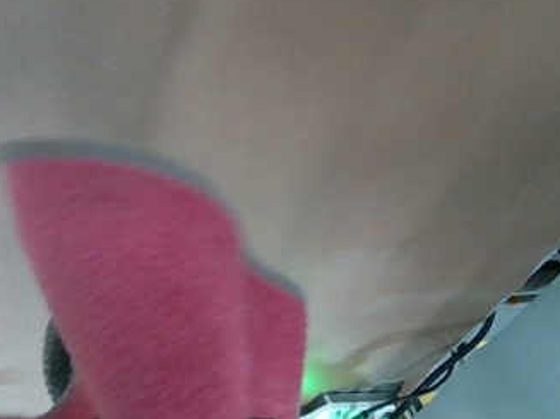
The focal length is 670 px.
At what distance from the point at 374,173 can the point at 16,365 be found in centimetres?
39.8

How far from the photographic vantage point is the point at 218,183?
0.543 m

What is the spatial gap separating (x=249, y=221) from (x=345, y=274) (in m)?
0.177

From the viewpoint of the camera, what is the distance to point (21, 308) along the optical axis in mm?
575

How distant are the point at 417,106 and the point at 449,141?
0.068 meters

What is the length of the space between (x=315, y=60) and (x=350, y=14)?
0.041 m

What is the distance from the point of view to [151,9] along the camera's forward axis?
0.400 m

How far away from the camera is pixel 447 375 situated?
1.095 metres

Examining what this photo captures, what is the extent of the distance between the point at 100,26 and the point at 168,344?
30.0cm

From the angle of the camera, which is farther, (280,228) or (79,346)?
(280,228)

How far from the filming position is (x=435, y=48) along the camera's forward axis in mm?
511

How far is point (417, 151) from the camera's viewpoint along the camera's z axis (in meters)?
0.601

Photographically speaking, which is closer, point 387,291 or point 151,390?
point 151,390

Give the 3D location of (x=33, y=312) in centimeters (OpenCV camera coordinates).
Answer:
(-22.4, 9.4, 58.7)

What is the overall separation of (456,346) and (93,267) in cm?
93.0

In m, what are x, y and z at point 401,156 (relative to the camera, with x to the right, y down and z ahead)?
(0.107, -0.047, 0.600)

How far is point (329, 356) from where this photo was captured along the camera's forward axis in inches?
34.78

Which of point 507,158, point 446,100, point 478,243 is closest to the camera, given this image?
point 446,100

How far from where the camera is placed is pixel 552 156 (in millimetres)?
688

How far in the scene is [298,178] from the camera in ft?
1.882

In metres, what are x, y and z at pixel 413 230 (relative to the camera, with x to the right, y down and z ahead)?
(0.138, 0.022, 0.706)

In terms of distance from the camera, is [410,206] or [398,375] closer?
[410,206]

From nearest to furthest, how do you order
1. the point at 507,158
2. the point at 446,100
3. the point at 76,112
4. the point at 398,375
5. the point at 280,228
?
1. the point at 76,112
2. the point at 446,100
3. the point at 280,228
4. the point at 507,158
5. the point at 398,375
